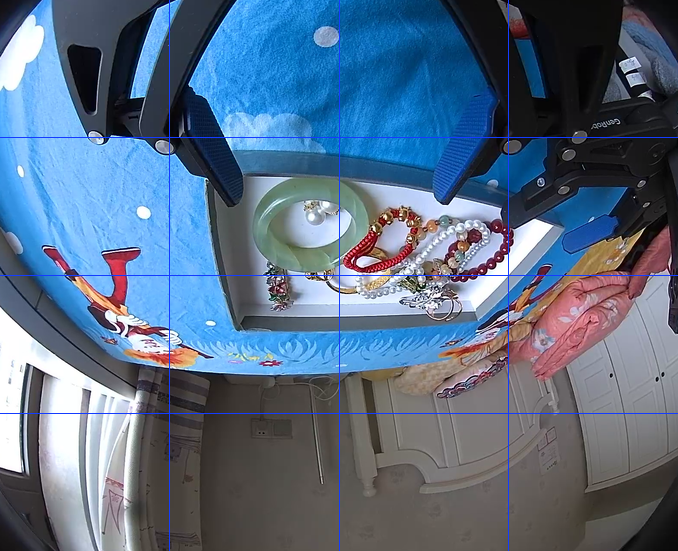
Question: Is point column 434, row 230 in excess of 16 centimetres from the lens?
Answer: Yes.

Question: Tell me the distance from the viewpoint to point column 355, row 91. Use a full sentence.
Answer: Point column 355, row 91 is at a depth of 11.7 centimetres.

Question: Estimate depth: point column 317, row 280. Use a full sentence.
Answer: Point column 317, row 280 appears at a camera distance of 22.4 centimetres.

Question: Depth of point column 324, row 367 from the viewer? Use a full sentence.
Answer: Point column 324, row 367 lies at roughly 46.1 centimetres from the camera.

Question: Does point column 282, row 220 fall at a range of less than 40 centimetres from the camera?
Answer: Yes.

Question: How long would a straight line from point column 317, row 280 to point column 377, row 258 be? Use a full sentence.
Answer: The estimated distance from point column 377, row 258 to point column 317, row 280 is 5.3 centimetres.

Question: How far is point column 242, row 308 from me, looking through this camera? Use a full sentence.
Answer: The distance between the lens and point column 242, row 308 is 24.7 centimetres.

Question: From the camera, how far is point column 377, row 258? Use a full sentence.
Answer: The picture puts point column 377, row 258 at a depth of 21.3 centimetres.

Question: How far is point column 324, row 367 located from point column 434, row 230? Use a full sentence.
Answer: Measured point to point, point column 324, row 367 and point column 434, row 230 are 34.8 centimetres apart.

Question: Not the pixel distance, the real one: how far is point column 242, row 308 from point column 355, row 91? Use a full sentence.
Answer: Between point column 242, row 308 and point column 355, row 91, the distance is 21.1 centimetres.

